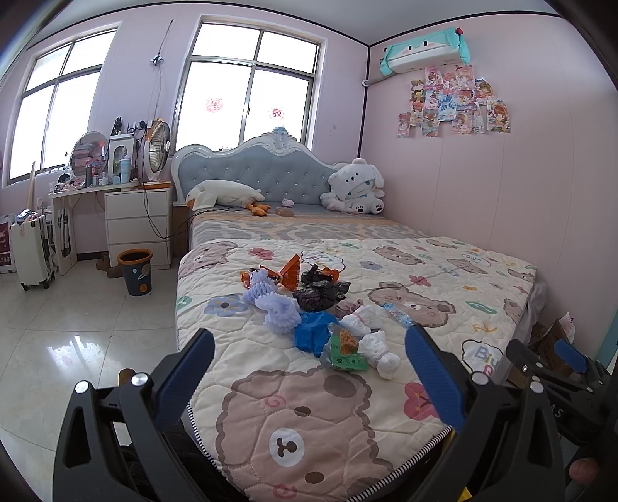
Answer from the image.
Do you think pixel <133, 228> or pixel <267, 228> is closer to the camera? pixel <267, 228>
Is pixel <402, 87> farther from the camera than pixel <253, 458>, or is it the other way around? pixel <402, 87>
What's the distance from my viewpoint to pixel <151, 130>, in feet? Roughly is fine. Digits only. 4
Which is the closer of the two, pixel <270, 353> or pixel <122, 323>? pixel <270, 353>
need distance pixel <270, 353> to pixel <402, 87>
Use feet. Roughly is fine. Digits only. 9
